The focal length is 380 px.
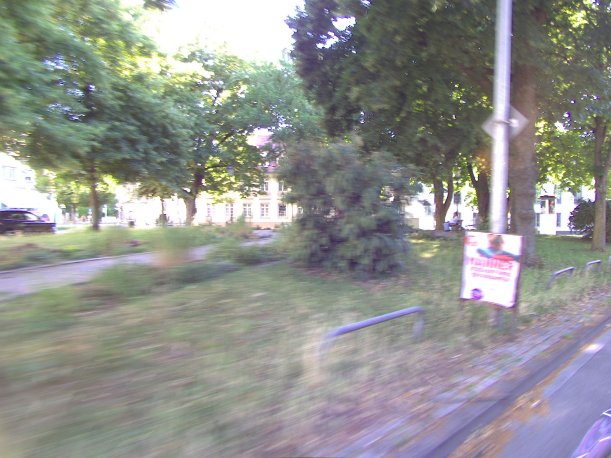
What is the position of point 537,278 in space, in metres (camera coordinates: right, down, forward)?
(5.08, 1.04, 8.21)

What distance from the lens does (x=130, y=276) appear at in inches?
195

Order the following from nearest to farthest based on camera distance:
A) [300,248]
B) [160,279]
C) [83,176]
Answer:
[160,279] → [300,248] → [83,176]

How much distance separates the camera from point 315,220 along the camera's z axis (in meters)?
7.18

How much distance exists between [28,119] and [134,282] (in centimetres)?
895

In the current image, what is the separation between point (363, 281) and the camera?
6640mm

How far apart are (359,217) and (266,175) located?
1.89m

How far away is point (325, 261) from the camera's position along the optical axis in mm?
7198

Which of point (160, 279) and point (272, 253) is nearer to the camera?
point (160, 279)

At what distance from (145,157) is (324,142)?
13.9 metres

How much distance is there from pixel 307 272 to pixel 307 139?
7.60 feet

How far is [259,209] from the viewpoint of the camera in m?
50.5

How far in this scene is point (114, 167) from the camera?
17.8 meters

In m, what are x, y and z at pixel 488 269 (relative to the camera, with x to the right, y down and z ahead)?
(2.32, 0.49, 4.76)

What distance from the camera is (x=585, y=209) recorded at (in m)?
24.3

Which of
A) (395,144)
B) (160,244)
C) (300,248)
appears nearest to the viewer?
(160,244)

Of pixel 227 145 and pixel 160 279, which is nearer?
pixel 160 279

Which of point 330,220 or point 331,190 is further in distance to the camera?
point 330,220

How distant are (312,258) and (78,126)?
11.3 meters

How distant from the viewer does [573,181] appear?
95.5 ft

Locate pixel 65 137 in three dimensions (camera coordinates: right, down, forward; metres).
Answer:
(-7.83, -2.86, 12.45)

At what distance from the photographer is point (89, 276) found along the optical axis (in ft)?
16.0

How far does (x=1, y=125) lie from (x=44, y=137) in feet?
9.50
